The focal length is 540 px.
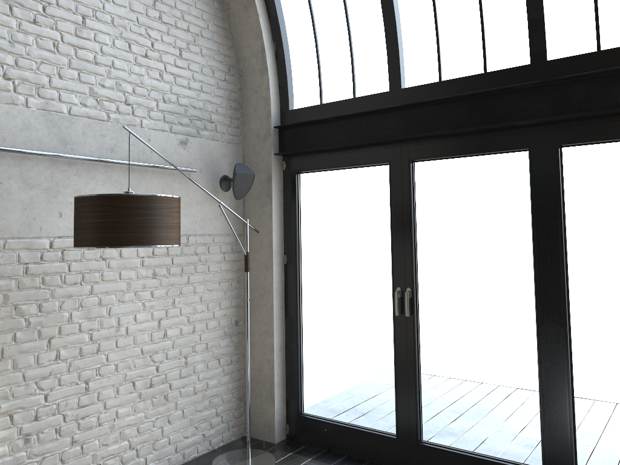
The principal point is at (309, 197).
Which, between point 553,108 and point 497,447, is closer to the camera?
point 553,108

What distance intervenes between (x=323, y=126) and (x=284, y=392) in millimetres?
2250

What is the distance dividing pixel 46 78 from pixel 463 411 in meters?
4.54

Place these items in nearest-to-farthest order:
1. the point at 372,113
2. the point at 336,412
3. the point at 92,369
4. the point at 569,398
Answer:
the point at 569,398 < the point at 92,369 < the point at 372,113 < the point at 336,412

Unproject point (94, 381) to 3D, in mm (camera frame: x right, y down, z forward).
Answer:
(-1414, 1202, 3511)

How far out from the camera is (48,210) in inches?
131

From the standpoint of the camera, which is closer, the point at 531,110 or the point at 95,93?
the point at 531,110

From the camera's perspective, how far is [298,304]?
14.7ft

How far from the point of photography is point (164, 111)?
4094 millimetres

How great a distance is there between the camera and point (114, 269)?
368 cm

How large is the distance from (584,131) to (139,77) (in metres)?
3.03

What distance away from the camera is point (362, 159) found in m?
4.17

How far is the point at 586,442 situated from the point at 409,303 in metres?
1.99

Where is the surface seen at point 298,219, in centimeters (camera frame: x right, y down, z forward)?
(-10, 19, 455)

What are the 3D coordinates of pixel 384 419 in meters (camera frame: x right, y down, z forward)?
(0.69, 2.04, 4.93)

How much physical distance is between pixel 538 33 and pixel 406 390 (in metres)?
2.59

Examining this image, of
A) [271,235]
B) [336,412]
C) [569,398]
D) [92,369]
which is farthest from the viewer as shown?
[336,412]

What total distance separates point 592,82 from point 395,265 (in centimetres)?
176

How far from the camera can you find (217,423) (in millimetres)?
4340

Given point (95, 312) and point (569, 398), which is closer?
point (569, 398)

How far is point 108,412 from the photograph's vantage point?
3.57 m

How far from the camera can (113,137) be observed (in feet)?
12.2

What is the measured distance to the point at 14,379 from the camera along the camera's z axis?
3.11 metres
